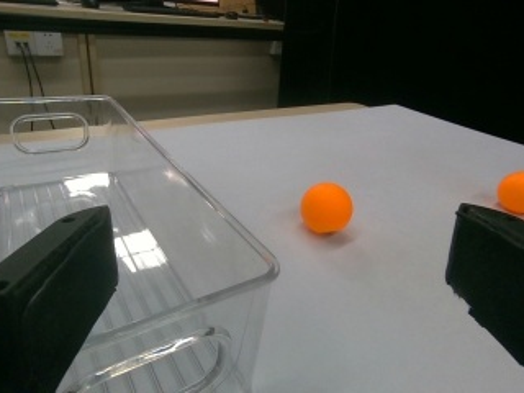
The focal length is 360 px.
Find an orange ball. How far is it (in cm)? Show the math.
Position in the image: (326, 200)
Endpoints: (301, 215), (351, 199)
Size in the image = sqrt((351 - 301)**2 + (215 - 199)**2) = 52 px
Actual size ~ 3.9 cm
Distance = focal length * actual size / size in the image = 360 * 3.9 / 52 = 27.0 cm
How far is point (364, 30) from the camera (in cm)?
128.0
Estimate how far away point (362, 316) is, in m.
0.209
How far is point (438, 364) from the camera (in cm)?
18.5
